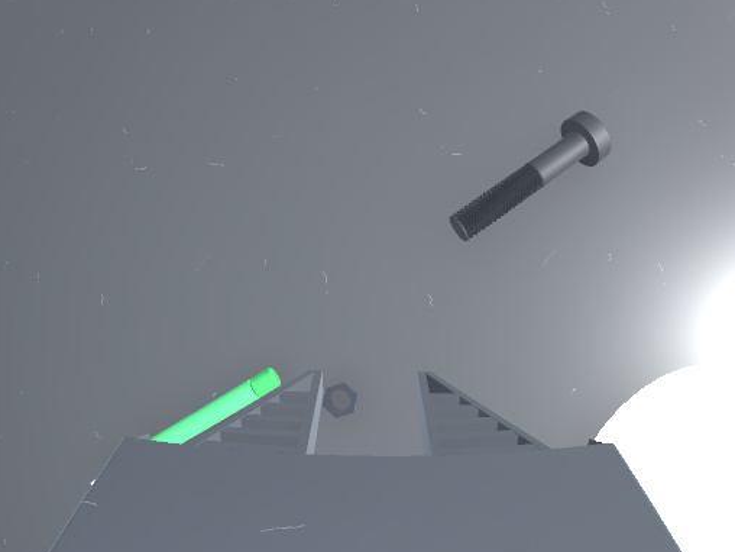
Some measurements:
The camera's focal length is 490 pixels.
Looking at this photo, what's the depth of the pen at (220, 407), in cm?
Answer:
The camera is 24.2 centimeters from the pen at (220, 407).
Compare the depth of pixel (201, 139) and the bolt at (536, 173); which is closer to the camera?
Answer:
That's the bolt at (536, 173).
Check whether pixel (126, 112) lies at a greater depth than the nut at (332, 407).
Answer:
yes
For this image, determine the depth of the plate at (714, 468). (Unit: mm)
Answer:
Somewhere near 224 millimeters.
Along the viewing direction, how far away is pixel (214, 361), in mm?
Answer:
258 millimeters.
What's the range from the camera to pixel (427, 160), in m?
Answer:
I'd estimate 0.271 meters.
